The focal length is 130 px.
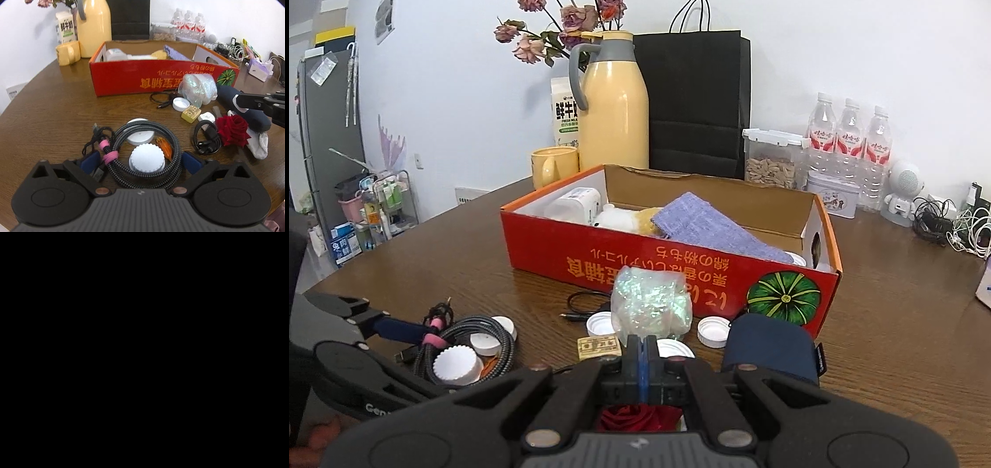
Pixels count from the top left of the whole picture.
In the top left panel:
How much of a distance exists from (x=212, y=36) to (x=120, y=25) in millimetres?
493

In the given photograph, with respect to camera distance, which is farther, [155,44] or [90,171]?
[155,44]

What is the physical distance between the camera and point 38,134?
17.5 centimetres

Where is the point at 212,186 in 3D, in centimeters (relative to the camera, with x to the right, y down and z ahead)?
(3.7, 3.6, 5.7)

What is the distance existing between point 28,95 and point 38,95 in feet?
0.17

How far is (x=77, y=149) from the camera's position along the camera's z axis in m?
0.16

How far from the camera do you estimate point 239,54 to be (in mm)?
587

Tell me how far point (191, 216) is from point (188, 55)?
19.39 inches

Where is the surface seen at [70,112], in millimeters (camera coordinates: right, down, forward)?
(-129, -13, 216)

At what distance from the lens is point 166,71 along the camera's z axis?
22.5cm

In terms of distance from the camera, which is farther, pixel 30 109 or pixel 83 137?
pixel 30 109

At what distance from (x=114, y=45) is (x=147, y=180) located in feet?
1.29

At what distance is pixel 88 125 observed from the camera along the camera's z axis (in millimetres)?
194

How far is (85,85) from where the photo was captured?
28.1cm

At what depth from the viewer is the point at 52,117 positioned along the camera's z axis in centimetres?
20.5

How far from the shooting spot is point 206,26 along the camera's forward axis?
0.57 metres

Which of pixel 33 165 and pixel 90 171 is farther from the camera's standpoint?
pixel 33 165
